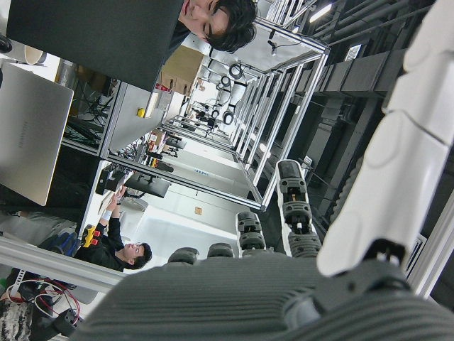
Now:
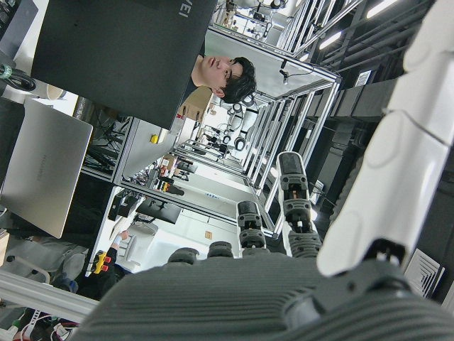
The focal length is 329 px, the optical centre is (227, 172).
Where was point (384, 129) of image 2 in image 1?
on the gripper
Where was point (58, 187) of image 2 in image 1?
[41, 154]
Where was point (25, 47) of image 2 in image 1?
[0, 7]
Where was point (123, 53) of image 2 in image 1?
[102, 11]
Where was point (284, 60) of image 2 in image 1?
[273, 30]
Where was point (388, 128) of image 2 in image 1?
on the gripper
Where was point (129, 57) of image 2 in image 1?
[108, 16]
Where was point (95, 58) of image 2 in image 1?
[73, 17]
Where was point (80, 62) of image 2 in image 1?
[57, 21]
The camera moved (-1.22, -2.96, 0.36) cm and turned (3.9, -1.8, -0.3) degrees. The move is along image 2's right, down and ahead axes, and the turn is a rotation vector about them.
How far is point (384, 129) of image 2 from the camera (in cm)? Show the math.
Match in image 1: it moves with the camera, so can't triangulate
Estimated depth ≈ 8.5 cm
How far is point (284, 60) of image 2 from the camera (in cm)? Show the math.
Match in image 1: (273, 30)
Lens distortion: small
Without the rotation = (273, 30) rotated by (-3.9, 1.8, 0.3) degrees = (283, 55)
Parallax in y = 55 - 60 = -5 px, too small to triangulate
Estimated depth ≈ 217.1 cm
